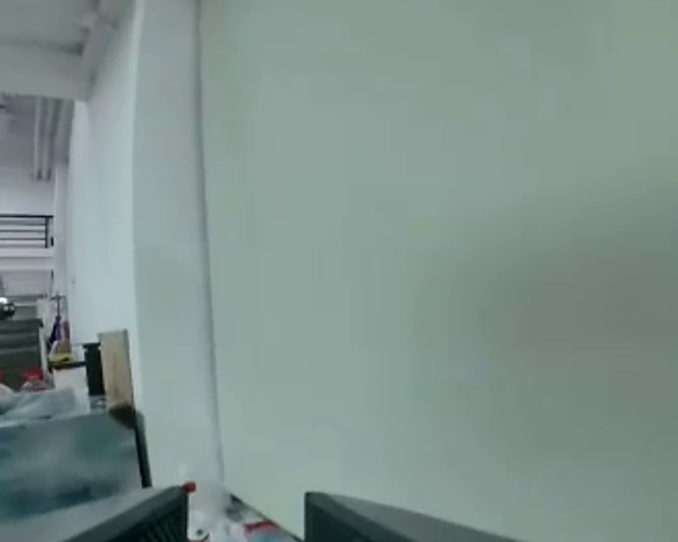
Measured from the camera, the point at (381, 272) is 49.3cm away.
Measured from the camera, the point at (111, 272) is 83.6cm away.
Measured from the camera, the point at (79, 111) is 192.8cm away.
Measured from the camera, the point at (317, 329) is 56.3cm away.
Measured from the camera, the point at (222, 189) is 78.9cm away.
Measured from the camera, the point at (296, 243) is 60.8cm away.
